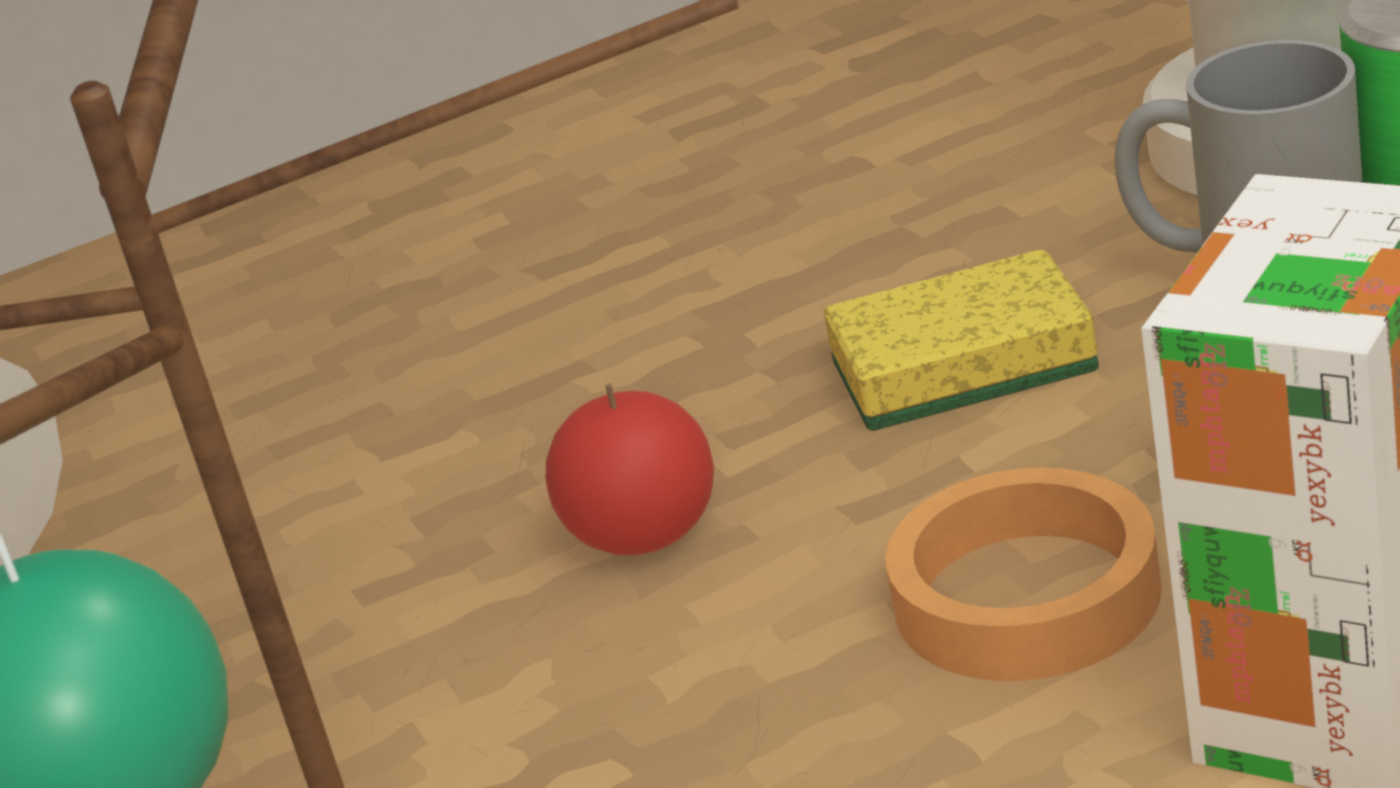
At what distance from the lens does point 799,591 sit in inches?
38.14

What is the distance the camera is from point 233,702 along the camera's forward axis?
977 mm

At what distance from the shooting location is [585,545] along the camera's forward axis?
102.2cm

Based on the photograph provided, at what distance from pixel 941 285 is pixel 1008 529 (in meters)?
0.154

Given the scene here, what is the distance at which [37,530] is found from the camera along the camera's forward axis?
843 mm

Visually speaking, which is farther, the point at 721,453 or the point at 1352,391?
the point at 721,453

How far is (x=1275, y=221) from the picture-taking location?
0.797 m

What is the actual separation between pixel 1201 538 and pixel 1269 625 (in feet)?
0.115

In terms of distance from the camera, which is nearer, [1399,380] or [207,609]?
[1399,380]

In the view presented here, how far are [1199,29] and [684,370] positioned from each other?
0.903 feet

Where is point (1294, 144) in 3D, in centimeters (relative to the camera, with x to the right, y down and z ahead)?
(23.1, -9.7, 100.9)

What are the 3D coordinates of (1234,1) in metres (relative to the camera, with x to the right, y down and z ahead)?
(0.232, -0.170, 1.126)

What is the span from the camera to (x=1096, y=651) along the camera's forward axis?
897 mm

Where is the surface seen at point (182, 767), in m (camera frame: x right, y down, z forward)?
(-0.108, 0.078, 0.544)

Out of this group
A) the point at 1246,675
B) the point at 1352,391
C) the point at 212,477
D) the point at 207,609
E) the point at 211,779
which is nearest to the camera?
the point at 212,477

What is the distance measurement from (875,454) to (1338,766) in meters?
0.275

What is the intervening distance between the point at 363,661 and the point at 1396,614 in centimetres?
39.4

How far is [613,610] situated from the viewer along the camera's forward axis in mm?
981

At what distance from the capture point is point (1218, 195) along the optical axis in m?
1.036

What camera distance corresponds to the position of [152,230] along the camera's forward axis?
25.36 inches

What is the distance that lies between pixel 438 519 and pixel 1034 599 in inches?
10.20

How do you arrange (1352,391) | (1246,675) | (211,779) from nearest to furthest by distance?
(1352,391) < (1246,675) < (211,779)
